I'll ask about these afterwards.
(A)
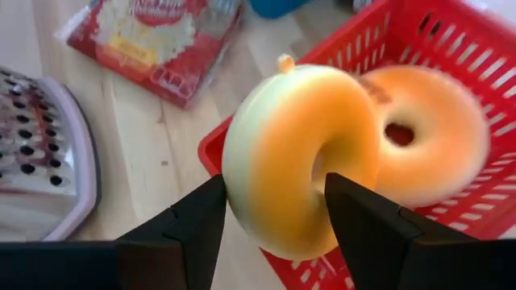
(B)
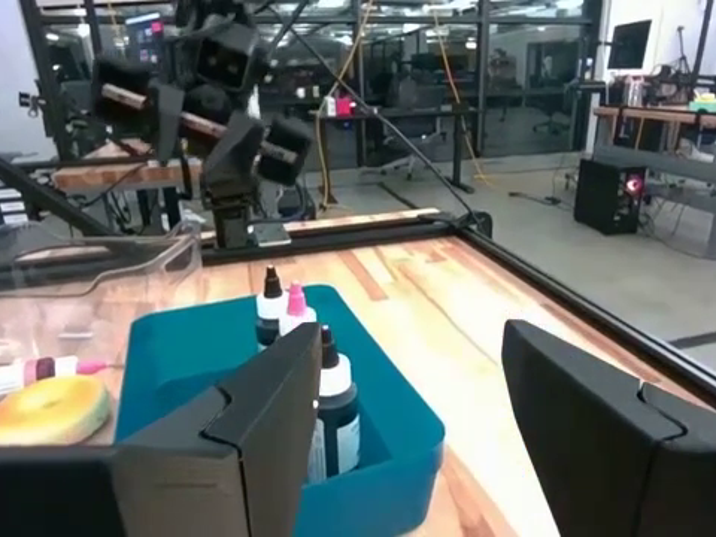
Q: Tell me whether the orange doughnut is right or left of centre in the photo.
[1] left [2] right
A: 1
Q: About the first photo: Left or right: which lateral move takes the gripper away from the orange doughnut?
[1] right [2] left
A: 2
